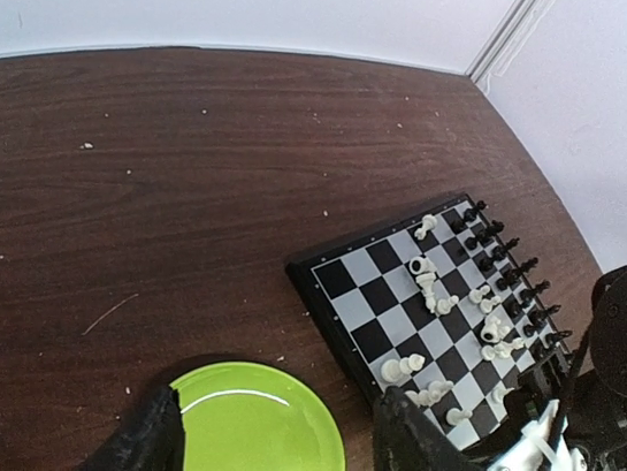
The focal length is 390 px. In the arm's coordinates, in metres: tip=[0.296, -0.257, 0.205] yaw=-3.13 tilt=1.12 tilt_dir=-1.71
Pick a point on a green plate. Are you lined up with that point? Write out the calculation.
Green plate: at (253, 418)
Where the gripper would land if lowered straight down: (196, 441)
Offset right in the picture ≈ 0.040 m
Offset up in the picture ≈ 0.021 m
Picture right, in the arm's axes = (cos(yaw), sin(yaw)) = (cos(-3.13), sin(-3.13)) = (-1.000, -0.012)
Picture up, in the arm's axes = (-sin(yaw), cos(yaw)) = (0.012, -1.000)
Move = offset right * picture right + offset up * picture up = 0.040 * (-1.000, -0.012) + 0.021 * (0.012, -1.000) = (-0.040, -0.021) m
Goal = tip + move = (0.296, -0.257) + (-0.040, -0.021) = (0.256, -0.278) m
Length of the move = sqrt((-0.040)^2 + (-0.021)^2) = 0.045 m
Lined up (within 0.02 m)? 0.045 >= 0.02, so no
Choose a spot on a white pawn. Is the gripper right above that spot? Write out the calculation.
White pawn: at (455, 416)
Where the gripper would land if lowered straight down: (196, 441)
Offset right in the picture ≈ 0.216 m
Offset up in the picture ≈ 0.016 m
Picture right, in the arm's axes = (cos(yaw), sin(yaw)) = (cos(-3.13), sin(-3.13)) = (-1.000, -0.012)
Picture up, in the arm's axes = (-sin(yaw), cos(yaw)) = (0.012, -1.000)
Move = offset right * picture right + offset up * picture up = 0.216 * (-1.000, -0.012) + 0.016 * (0.012, -1.000) = (-0.216, -0.019) m
Goal = tip + move = (0.296, -0.257) + (-0.216, -0.019) = (0.080, -0.276) m
Length of the move = sqrt((-0.216)^2 + (-0.019)^2) = 0.217 m
Lined up (within 0.02 m)? 0.217 >= 0.02, so no
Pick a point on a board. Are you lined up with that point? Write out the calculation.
Board: at (360, 293)
Where the gripper would land if lowered straight down: (196, 441)
Offset right in the picture ≈ 0.130 m
Offset up in the picture ≈ 0.132 m
Picture right, in the arm's axes = (cos(yaw), sin(yaw)) = (cos(-3.13), sin(-3.13)) = (-1.000, -0.012)
Picture up, in the arm's axes = (-sin(yaw), cos(yaw)) = (0.012, -1.000)
Move = offset right * picture right + offset up * picture up = 0.130 * (-1.000, -0.012) + 0.132 * (0.012, -1.000) = (-0.128, -0.134) m
Goal = tip + move = (0.296, -0.257) + (-0.128, -0.134) = (0.168, -0.391) m
Length of the move = sqrt((-0.128)^2 + (-0.134)^2) = 0.185 m
Lined up (within 0.02 m)? 0.185 >= 0.02, so no
